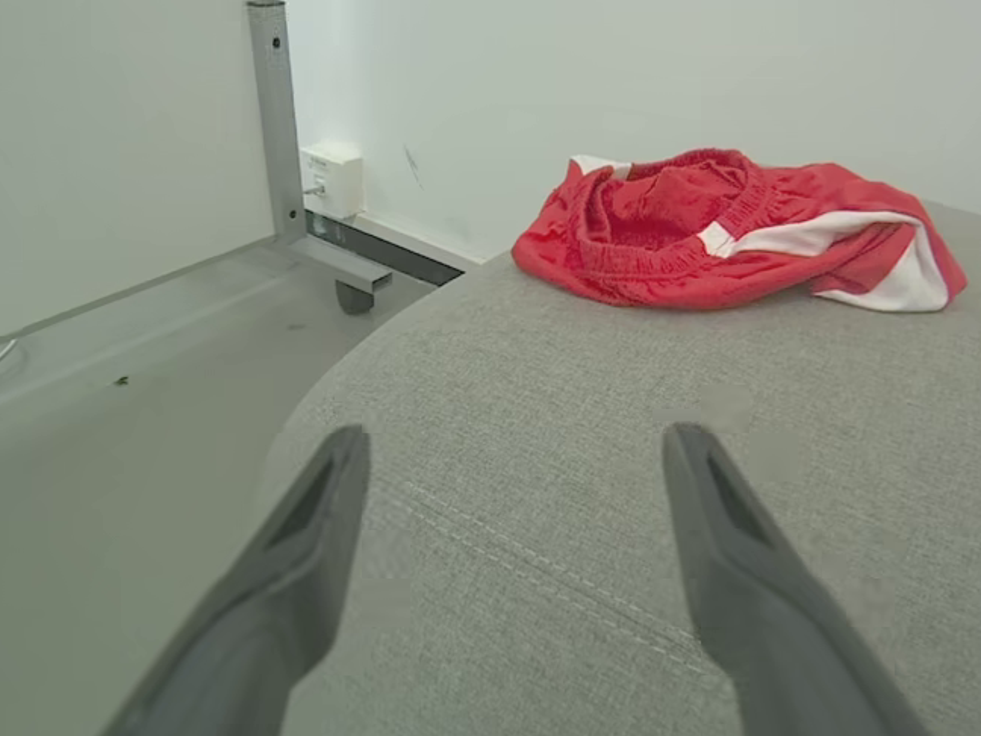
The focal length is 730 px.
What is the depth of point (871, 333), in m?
0.351
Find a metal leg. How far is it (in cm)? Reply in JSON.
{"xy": [356, 300], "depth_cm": 99.4}
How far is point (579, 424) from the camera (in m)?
0.310
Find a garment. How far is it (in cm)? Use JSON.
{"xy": [692, 232], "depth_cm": 41.0}
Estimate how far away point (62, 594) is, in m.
0.578
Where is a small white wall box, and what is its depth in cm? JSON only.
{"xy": [329, 167], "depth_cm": 106.4}
